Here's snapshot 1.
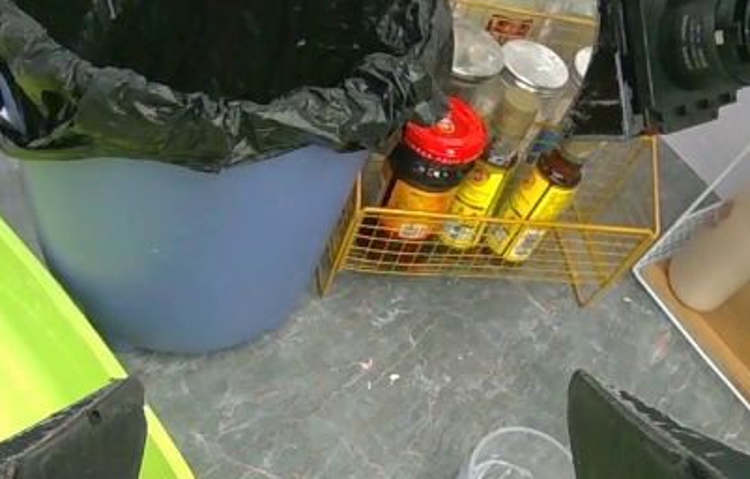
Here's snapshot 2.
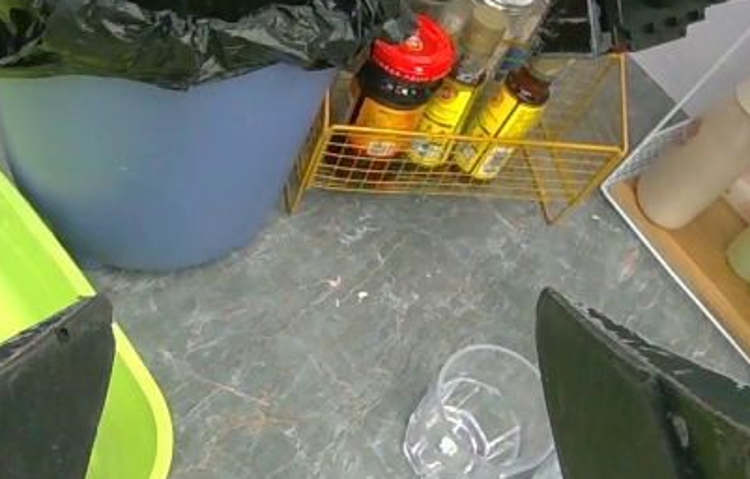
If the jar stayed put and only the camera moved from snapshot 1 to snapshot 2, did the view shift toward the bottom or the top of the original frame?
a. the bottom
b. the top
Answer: a
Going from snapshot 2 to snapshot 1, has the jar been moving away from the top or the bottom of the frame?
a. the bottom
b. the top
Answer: b
